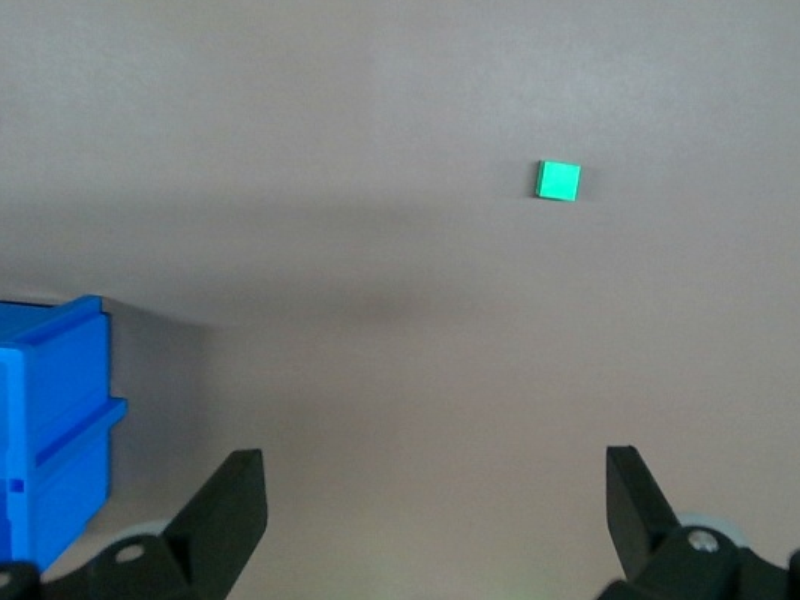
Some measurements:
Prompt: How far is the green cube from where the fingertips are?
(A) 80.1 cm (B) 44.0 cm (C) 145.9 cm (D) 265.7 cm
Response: B

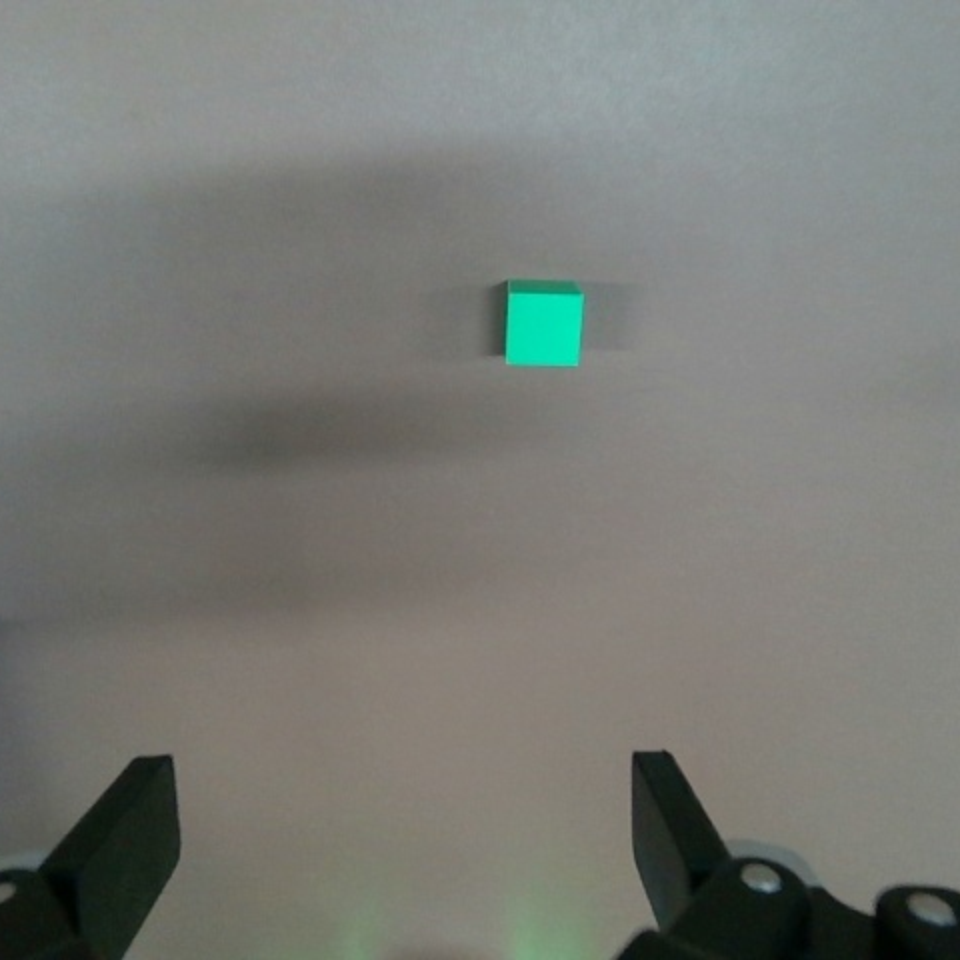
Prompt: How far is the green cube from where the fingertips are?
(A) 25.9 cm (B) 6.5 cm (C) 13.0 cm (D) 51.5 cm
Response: A

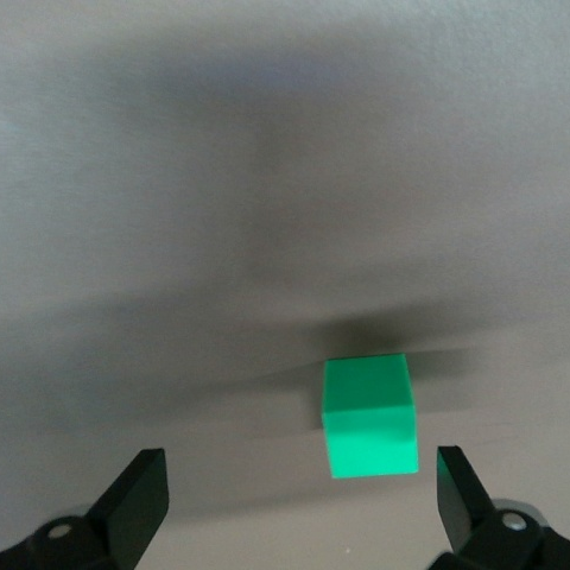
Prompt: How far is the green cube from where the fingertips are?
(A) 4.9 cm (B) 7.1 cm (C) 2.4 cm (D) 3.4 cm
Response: D

